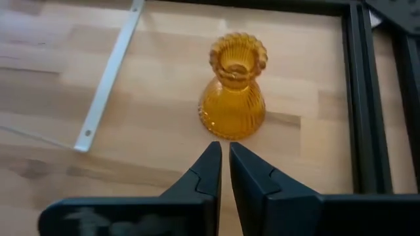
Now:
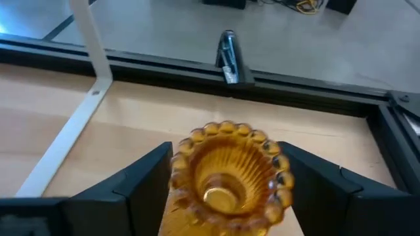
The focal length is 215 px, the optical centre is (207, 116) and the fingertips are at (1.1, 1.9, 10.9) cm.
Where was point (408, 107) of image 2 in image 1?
[373, 3]
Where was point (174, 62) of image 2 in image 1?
out of view
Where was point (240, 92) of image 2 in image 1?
[240, 1]
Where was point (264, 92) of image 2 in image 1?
[258, 0]
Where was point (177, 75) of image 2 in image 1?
out of view
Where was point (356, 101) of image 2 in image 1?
[333, 2]
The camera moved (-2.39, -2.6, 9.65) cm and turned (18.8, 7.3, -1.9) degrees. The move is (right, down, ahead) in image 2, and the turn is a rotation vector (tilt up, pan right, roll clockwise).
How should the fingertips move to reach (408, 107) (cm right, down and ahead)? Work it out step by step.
Match in image 1: (373, 3)
Lens distortion: small
Without the rotation = (373, 3) rotated by (-18.8, -7.3, 1.9) degrees = (322, 91)
Shift in x = 322 - 408 = -86 px
Pixels from centre = 322 - 207 = 115 px
Depth = (focal length * move right - pixels from centre * move ahead) / shift = (215 * (-2.39) - 115 * 9.65) / (-86) = (-513.85 - 1109.75) / (-86) = -1623.6 / (-86) = 18.9 cm
Right of the camera ≈ 17.9 cm
Down from the camera ≈ -0.8 cm
Offset = (right, down, depth) - fingertips = (17.9, -0.8, 18.9) - (1.1, 1.9, 10.9) = (16.8, -2.7, 8.0) cm
Between the fingers? no
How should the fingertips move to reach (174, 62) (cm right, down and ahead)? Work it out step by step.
Match in image 1: out of view, so can't triangulate
Depth ≈ 21.8 cm
Right of the camera = (x - centre x) * depth / focal length = (174 - 207) * 21.8 / 215 = -3.3 cm
Down from the camera = (y - centre y) * depth / focal length = (62 - 116) * 21.8 / 215 = -5.5 cm
Offset = (right, down, depth) - fingertips = (-3.3, -5.5, 21.8) - (1.1, 1.9, 10.9) = (-4.4, -7.4, 10.9) cm
Between the fingers? no
